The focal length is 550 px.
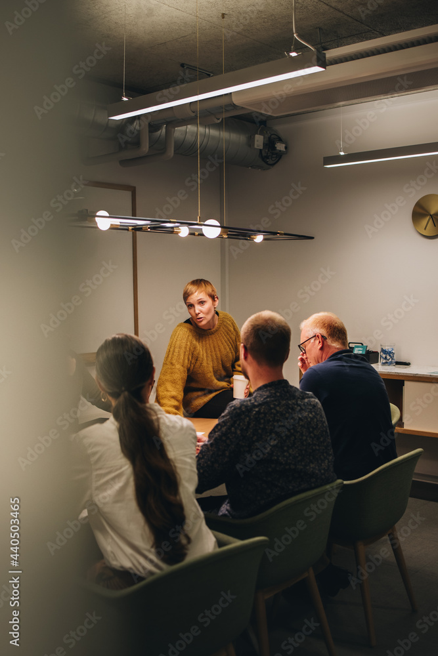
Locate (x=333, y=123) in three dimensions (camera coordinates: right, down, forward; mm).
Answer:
(1061, -1894, 5094)

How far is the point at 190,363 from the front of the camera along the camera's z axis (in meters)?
2.99

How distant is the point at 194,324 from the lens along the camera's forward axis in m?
3.06

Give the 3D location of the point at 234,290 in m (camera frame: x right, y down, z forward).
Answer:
(0.17, -0.40, 5.92)

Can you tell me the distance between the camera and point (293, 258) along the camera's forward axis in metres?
5.46

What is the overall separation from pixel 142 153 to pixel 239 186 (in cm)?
177

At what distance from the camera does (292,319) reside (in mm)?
5492

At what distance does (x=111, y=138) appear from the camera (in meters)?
4.17

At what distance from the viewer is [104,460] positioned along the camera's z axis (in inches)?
52.8

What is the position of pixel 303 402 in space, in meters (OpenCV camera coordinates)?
(0.28, 0.24, 1.81)

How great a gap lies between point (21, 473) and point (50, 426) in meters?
0.05

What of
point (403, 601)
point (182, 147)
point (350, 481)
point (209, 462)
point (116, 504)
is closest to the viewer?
point (116, 504)

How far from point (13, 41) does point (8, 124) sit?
69mm

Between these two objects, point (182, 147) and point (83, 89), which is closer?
point (83, 89)

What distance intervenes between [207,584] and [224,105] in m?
3.45

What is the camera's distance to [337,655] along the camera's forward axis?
6.94 ft

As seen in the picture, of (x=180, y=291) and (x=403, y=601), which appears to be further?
(x=180, y=291)

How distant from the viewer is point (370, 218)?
493cm

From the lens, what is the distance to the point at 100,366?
55.0 inches

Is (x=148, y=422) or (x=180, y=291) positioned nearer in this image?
(x=148, y=422)

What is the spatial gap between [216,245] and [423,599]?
4.11 meters

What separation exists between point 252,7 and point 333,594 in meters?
3.36

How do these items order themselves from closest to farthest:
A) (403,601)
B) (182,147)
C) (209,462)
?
(209,462) → (403,601) → (182,147)
